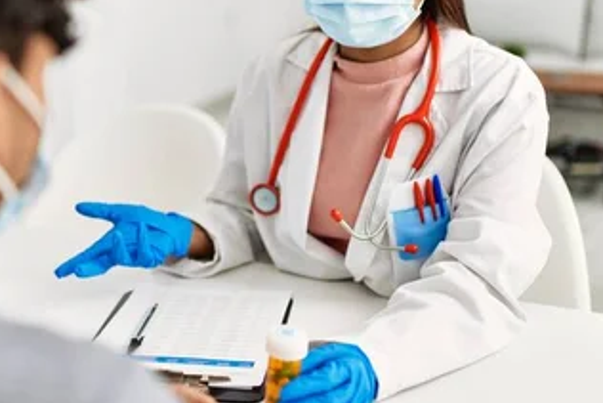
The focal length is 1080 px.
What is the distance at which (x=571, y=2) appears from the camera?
5.02 meters

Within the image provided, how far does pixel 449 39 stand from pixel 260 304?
0.49m

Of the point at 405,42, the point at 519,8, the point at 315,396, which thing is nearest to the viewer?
the point at 315,396

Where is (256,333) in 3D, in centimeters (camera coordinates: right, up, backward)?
(-6, -16, -135)

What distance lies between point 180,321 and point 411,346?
1.01 feet

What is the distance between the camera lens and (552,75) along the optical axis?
4.38 m

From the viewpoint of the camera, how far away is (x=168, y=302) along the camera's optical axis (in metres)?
1.46

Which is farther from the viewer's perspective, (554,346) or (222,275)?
(222,275)

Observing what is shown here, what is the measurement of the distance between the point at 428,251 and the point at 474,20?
12.8ft

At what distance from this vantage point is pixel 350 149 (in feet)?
5.20

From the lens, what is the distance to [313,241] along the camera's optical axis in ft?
5.18

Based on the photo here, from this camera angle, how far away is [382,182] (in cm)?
152

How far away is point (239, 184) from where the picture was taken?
172 cm

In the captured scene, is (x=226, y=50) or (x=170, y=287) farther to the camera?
(x=226, y=50)

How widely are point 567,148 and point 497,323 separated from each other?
10.6 feet

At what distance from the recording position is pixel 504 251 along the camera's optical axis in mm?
1381

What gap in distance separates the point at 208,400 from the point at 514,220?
0.52 meters

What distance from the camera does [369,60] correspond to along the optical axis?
64.2 inches

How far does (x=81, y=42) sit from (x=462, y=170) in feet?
2.64

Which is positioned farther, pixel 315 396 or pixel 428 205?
pixel 428 205

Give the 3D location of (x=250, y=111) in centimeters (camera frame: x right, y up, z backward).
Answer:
(-8, 14, -170)

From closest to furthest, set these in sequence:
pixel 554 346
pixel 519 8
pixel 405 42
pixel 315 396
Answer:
1. pixel 315 396
2. pixel 554 346
3. pixel 405 42
4. pixel 519 8

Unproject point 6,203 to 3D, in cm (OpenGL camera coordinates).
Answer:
(-21, 0, -76)
